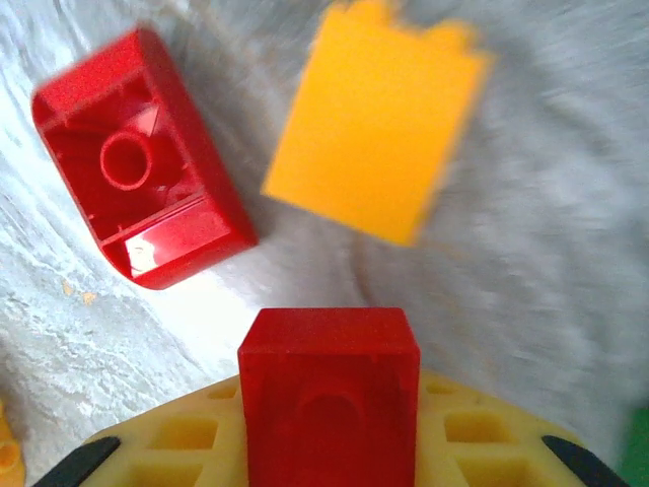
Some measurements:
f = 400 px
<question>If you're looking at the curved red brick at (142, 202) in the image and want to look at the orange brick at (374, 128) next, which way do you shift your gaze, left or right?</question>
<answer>right</answer>
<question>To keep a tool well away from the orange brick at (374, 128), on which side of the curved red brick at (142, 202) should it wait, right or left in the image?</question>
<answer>left</answer>
